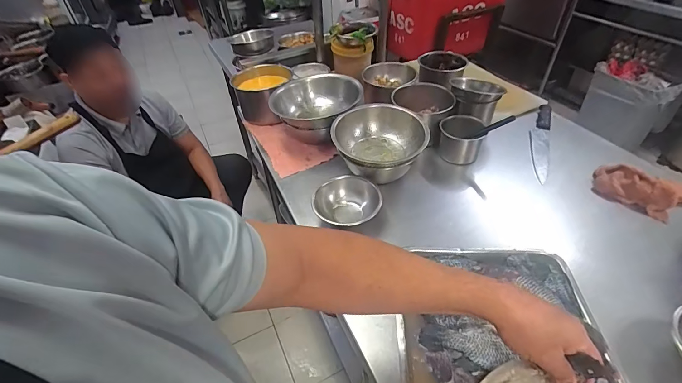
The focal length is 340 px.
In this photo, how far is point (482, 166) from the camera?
0.914 meters

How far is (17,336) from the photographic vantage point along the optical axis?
160 mm

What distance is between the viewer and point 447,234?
73.5cm

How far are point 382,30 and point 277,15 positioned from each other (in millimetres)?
1264

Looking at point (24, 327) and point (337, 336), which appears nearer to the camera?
point (24, 327)

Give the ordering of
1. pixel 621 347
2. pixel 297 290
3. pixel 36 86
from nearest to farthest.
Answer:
pixel 297 290 < pixel 621 347 < pixel 36 86

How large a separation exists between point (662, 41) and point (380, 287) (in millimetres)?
2665

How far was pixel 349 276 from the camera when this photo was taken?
0.380 metres

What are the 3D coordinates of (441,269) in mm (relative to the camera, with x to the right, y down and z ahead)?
(116, 89, 396)

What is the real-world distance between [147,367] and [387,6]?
138.2 centimetres

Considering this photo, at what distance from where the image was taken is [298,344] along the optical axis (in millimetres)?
1347

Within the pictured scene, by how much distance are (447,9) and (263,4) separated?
3.896 feet

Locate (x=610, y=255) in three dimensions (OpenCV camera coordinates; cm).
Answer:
(52.1, 12.3, 66.3)

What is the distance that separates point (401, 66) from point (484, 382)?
0.918 metres

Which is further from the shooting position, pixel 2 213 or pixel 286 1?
pixel 286 1

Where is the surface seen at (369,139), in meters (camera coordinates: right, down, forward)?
(0.074, -0.136, 0.891)

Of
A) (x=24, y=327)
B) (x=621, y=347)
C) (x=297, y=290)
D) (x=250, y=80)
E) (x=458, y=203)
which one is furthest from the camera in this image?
(x=250, y=80)

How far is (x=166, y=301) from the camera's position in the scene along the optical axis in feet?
0.722

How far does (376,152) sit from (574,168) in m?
0.496

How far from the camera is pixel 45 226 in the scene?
0.603 feet

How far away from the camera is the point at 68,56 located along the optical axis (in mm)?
1016

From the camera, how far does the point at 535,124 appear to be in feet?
3.225

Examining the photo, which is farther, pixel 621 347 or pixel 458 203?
pixel 458 203
